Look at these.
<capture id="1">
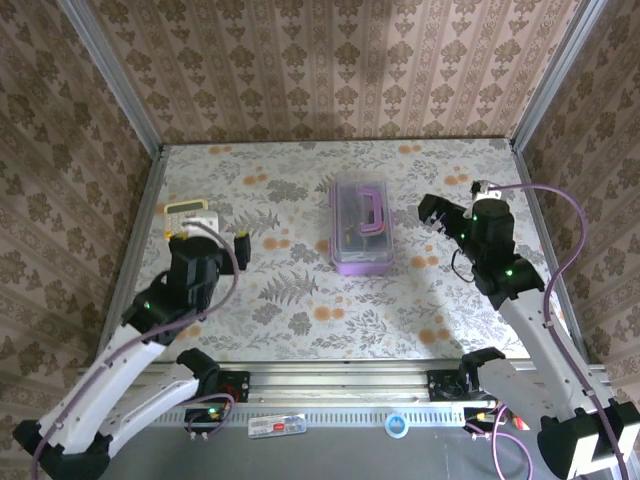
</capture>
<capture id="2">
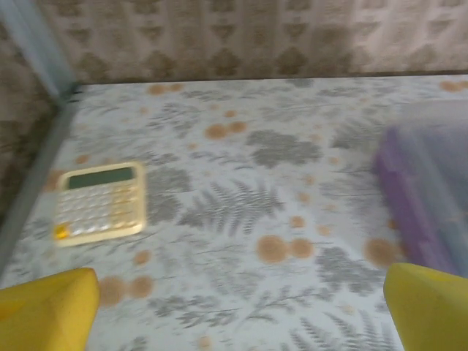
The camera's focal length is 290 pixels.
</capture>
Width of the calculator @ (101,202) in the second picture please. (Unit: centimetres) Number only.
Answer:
12.7
